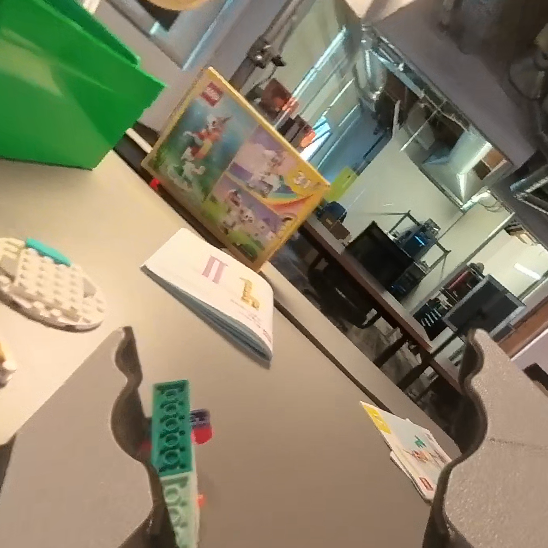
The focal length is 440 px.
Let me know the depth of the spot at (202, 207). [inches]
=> About 23.0 inches from the camera.
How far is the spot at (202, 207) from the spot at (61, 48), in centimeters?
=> The distance is about 29.1 centimeters.
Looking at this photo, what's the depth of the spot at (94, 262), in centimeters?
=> About 30.4 centimeters from the camera.
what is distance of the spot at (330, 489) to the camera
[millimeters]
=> I'd estimate 266 millimeters.
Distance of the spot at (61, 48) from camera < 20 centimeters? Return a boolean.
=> False
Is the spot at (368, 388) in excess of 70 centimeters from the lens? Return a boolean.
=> False
